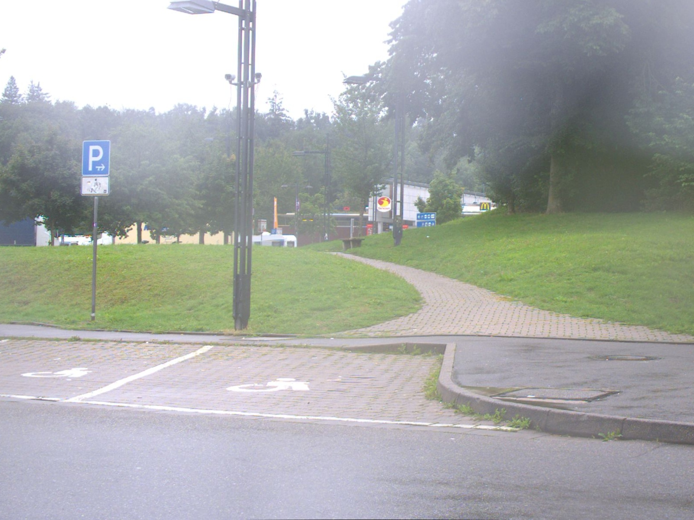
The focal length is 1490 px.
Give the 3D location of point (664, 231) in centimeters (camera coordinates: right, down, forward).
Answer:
(801, -73, 3735)

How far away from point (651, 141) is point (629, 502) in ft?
133

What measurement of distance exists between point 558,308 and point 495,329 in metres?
3.43

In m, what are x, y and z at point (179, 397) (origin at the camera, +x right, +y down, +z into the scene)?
(-1.68, 1.37, 14.94)

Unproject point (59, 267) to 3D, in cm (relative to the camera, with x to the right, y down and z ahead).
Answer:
(-598, 15, 3096)

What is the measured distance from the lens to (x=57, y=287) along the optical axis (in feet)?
97.5

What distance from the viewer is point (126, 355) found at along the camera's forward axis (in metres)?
19.9

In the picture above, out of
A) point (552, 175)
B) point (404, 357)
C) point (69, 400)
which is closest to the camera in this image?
point (69, 400)

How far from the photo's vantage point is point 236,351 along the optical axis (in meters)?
20.2

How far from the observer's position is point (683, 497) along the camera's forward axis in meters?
8.86

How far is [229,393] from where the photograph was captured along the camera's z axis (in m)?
15.5

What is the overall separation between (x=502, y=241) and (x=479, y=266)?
4.83 metres

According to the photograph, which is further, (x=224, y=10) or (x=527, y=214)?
(x=527, y=214)

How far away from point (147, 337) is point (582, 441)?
1172 centimetres

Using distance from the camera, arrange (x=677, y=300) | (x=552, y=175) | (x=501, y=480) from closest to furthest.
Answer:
(x=501, y=480) → (x=677, y=300) → (x=552, y=175)

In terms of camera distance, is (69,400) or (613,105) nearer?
(69,400)

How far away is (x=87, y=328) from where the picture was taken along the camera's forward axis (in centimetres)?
2466

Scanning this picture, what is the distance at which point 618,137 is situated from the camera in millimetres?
46430

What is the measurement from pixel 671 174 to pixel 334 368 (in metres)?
28.1

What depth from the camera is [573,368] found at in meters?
15.9

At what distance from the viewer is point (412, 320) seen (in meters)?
23.4

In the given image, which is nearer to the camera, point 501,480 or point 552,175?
point 501,480

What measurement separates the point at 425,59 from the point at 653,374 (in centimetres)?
3021
